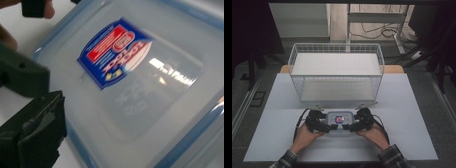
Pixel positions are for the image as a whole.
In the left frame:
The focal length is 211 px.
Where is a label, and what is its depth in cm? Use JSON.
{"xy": [115, 51], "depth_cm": 11.0}
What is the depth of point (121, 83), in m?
0.10
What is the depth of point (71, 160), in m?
0.15
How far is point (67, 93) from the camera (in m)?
0.12
